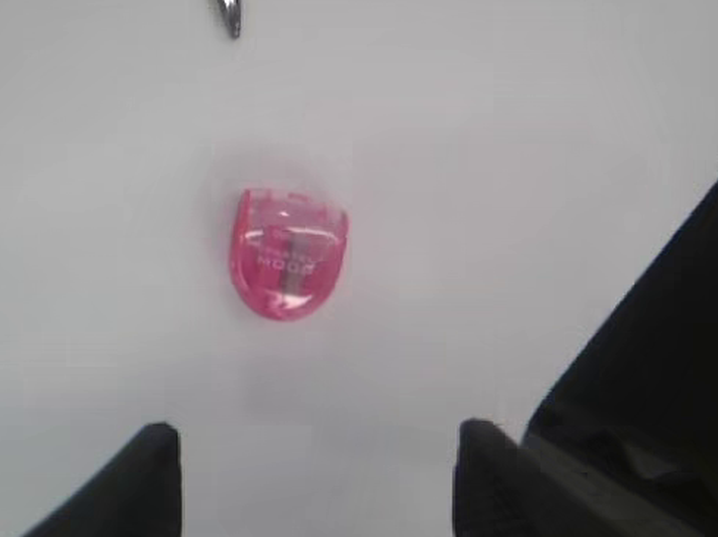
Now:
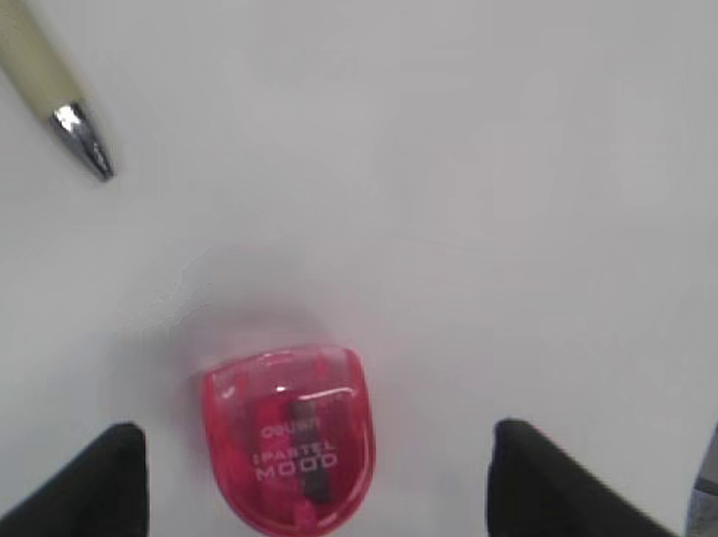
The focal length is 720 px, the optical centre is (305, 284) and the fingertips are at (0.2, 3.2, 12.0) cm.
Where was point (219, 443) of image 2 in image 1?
[240, 236]
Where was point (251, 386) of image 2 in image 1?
[275, 208]
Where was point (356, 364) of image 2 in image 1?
[345, 223]
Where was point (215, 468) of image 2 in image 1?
[231, 250]
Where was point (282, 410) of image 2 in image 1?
[288, 230]
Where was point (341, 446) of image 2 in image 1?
[318, 266]
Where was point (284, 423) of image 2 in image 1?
[286, 237]
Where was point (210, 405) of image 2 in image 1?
[244, 210]
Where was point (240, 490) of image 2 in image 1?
[242, 268]
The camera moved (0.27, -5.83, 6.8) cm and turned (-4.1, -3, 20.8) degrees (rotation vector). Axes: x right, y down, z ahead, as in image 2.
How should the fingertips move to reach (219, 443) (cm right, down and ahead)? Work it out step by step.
Match in image 1: (240, 236)
Lens distortion: small
Without the rotation = (240, 236) rotated by (4.1, 3, -20.8) degrees = (255, 205)
Shift in y = 205 − 443 = -238 px
Pixels from centre = 205 − 284 = -79 px
Depth = (focal length × move down − pixels from centre × move ahead) / shift = (720 × (-5.83) − (-79) × 6.8) / (-238) = (-4197.6 − (-537.2)) / (-238) = -3660.4 / (-238) = 15.4 cm
Right of the camera = (x − centre x) × depth / focal length = (219 − 305) × 15.4 / 720 = -1.8 cm
Down from the camera = (y − centre y) × depth / focal length = (443 − 284) × 15.4 / 720 = 3.4 cm
Offset = (right, down, depth) − fingertips = (-1.8, 3.4, 15.4) − (0.2, 3.2, 12.0) = (-2.0, 0.2, 3.4) cm
Between the fingers? no
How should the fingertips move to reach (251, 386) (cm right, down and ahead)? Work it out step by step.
Match in image 1: (275, 208)
Lens distortion: small
Without the rotation = (275, 208) rotated by (4.1, 3, -20.8) degrees = (277, 166)
Shift in y = 166 − 386 = -220 px
Pixels from centre = 166 − 284 = -118 px
Depth = (focal length × move down − pixels from centre × move ahead) / shift = (720 × (-5.83) − (-118) × 6.8) / (-220) = (-4197.6 − (-802.4)) / (-220) = -3395.2 / (-220) = 15.4 cm
Right of the camera = (x − centre x) × depth / focal length = (251 − 305) × 15.4 / 720 = -1.2 cm
Down from the camera = (y − centre y) × depth / focal length = (386 − 284) × 15.4 / 720 = 2.2 cm
Offset = (right, down, depth) − fingertips = (-1.2, 2.2, 15.4) − (0.2, 3.2, 12.0) = (-1.4, -1.0, 3.4) cm
Between the fingers? no
